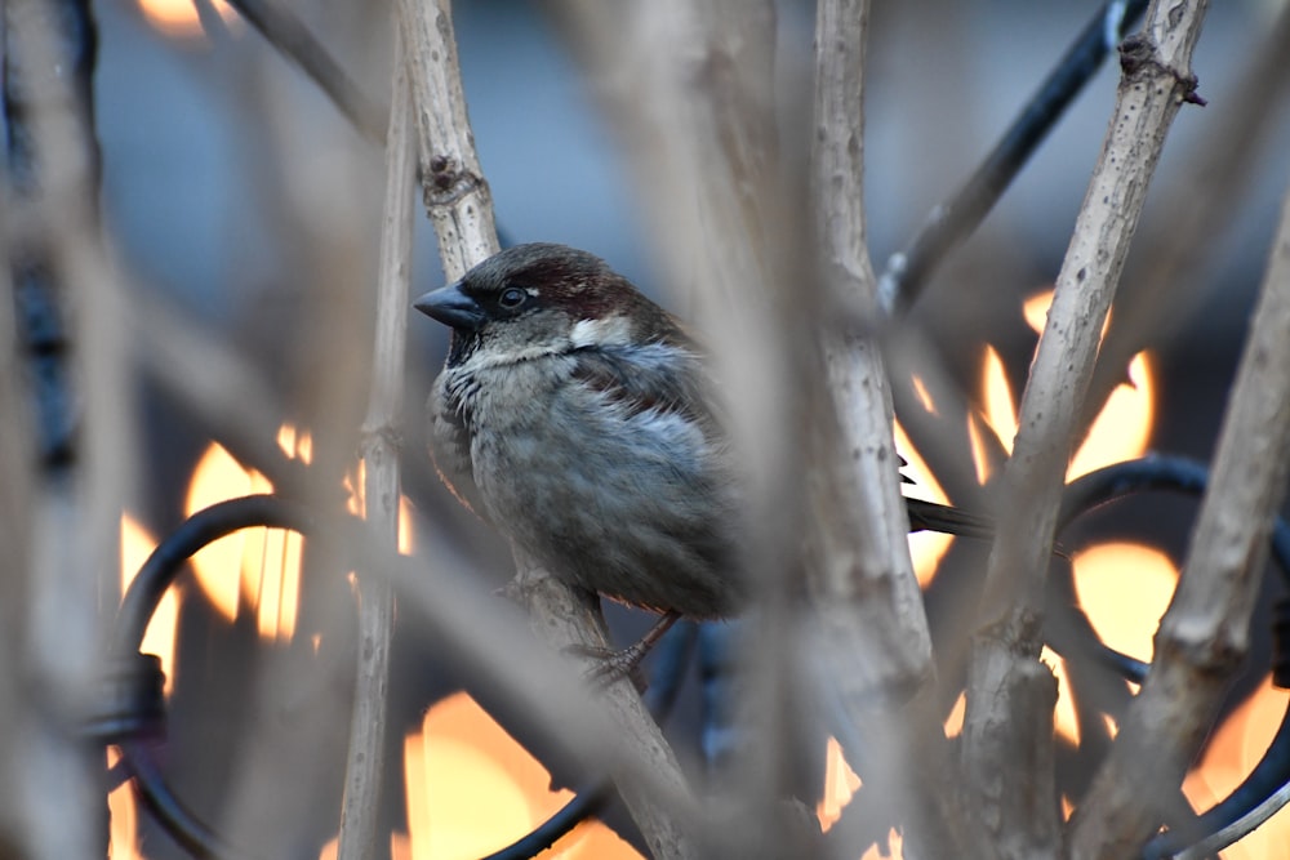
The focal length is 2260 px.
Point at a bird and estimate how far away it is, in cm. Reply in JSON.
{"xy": [594, 433], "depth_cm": 44.7}
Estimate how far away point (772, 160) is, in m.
0.263
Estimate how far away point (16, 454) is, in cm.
31.4
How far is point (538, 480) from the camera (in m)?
0.444
